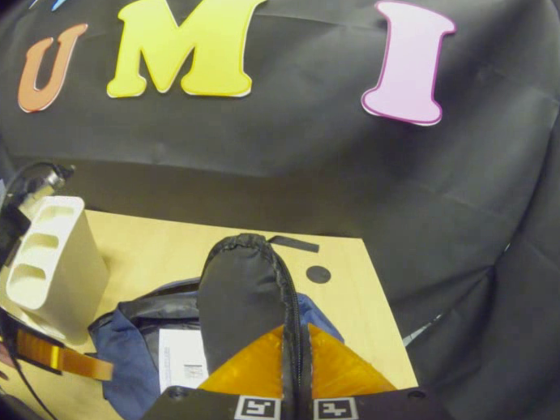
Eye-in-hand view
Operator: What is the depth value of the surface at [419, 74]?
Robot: 39.7 cm
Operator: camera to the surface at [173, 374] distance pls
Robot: 29.1 cm
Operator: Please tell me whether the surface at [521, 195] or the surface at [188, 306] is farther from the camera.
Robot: the surface at [521, 195]
